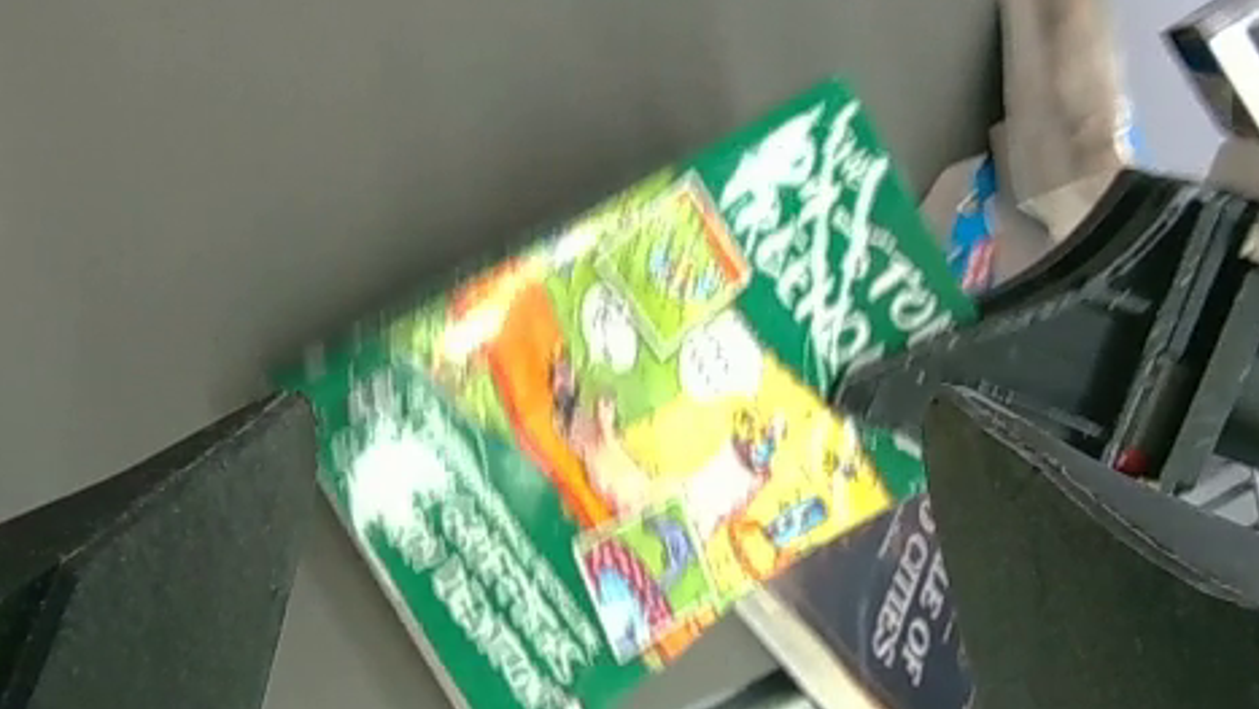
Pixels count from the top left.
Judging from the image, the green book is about 0.194 m long.
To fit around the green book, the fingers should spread 0.125 m.
